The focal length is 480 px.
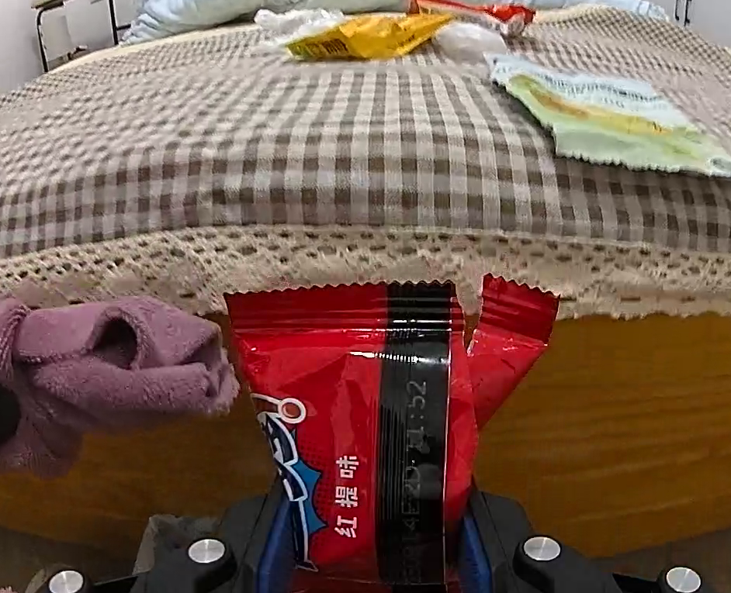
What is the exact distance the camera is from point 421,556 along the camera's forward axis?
88 millimetres

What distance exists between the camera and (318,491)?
92 mm

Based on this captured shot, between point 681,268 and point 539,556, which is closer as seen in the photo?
point 539,556

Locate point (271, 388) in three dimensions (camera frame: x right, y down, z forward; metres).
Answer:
(-0.020, 0.019, 0.099)

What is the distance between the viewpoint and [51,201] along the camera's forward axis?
0.636 feet

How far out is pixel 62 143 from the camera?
228mm

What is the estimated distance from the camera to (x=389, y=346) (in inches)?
3.86

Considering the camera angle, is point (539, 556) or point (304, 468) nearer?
point (539, 556)

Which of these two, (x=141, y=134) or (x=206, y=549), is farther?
(x=141, y=134)

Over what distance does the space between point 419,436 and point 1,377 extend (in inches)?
4.75

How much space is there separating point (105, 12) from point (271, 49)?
5.869ft

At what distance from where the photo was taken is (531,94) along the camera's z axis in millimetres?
210

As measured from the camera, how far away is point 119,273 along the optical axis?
189 millimetres

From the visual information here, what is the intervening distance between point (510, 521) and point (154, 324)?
0.111 meters

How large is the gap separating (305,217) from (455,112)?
0.085 metres

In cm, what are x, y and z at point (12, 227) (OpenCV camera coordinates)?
(-18.2, -4.0, 19.7)

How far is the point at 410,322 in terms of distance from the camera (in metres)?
0.100

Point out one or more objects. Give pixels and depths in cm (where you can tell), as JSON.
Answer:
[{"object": "checked bedspread", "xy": [263, 151], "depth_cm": 18.5}, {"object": "pale green packet", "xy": [612, 116]}, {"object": "yellow wrapper", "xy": [364, 36], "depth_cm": 33.6}, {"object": "torn red snack wrapper", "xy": [379, 430], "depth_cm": 9.3}, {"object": "bed", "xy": [651, 391], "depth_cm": 22.3}]
